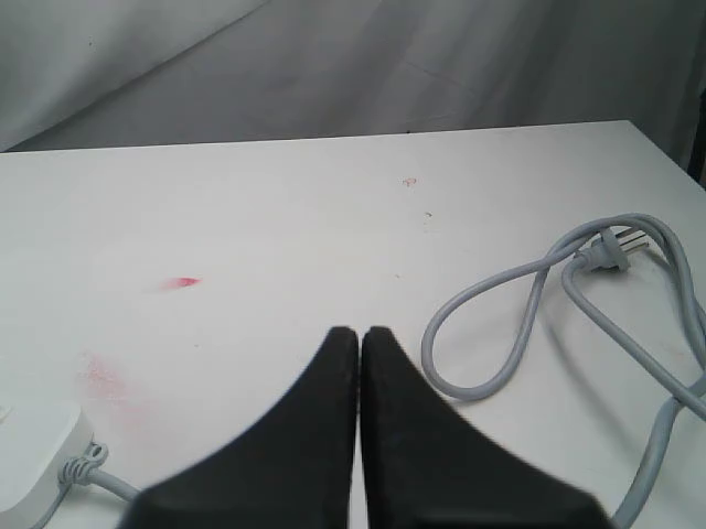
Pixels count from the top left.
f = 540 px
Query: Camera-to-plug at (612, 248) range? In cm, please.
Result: 39.9 centimeters
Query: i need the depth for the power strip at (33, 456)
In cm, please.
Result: 28.4 centimeters
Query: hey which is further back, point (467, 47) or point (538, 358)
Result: point (467, 47)
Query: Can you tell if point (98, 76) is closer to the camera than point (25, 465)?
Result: nope
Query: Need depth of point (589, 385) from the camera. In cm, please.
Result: 33.5 centimeters
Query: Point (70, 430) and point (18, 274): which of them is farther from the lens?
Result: point (18, 274)
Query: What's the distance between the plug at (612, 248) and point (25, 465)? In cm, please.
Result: 39.1 centimeters
